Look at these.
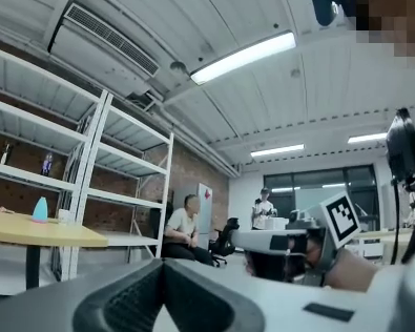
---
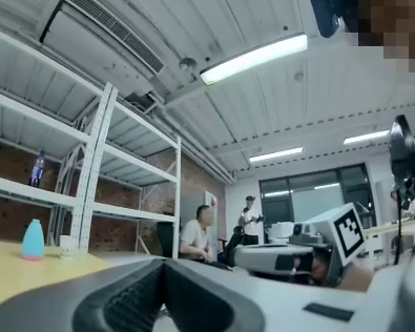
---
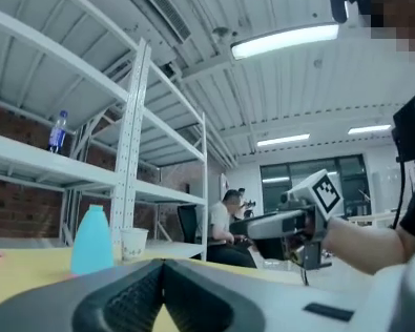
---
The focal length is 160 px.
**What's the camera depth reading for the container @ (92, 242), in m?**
0.20

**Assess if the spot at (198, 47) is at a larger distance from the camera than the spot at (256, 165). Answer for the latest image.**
No

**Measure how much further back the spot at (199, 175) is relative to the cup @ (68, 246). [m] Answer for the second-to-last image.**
3.54

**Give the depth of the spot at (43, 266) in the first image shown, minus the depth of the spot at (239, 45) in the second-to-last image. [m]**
-0.96

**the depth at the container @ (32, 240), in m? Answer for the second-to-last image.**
0.28

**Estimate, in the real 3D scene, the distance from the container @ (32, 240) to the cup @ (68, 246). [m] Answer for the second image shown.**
0.16

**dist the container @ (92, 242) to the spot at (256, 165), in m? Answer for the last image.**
5.60

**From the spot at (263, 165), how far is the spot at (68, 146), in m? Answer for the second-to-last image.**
5.30

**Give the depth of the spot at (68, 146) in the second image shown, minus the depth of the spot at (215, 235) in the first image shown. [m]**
-3.29

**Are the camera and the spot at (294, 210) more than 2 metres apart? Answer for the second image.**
Yes

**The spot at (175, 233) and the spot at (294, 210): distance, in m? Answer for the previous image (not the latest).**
4.51

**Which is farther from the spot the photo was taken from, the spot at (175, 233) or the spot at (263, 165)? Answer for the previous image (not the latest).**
spot at (263, 165)

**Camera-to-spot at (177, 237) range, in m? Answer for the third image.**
2.13

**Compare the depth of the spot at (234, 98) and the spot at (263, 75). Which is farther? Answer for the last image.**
spot at (234, 98)

